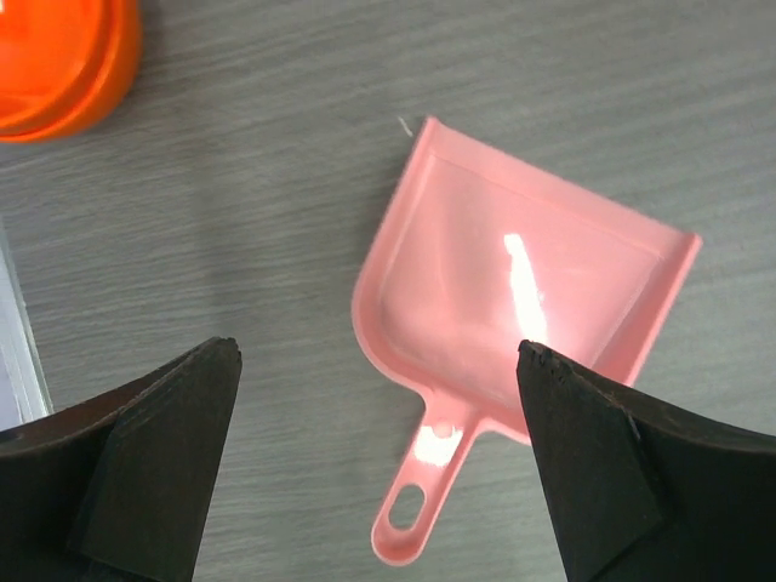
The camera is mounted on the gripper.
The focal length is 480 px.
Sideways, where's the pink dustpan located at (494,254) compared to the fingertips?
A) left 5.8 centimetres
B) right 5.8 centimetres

B)

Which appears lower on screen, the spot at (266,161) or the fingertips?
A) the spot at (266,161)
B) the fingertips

B)

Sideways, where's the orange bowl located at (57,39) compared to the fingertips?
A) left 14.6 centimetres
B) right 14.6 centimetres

A)

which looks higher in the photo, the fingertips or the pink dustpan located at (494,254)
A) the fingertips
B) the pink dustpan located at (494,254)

B)

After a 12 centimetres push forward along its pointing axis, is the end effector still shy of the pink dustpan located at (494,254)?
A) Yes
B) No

B)

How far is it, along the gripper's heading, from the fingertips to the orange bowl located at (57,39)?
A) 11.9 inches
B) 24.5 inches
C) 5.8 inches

C)

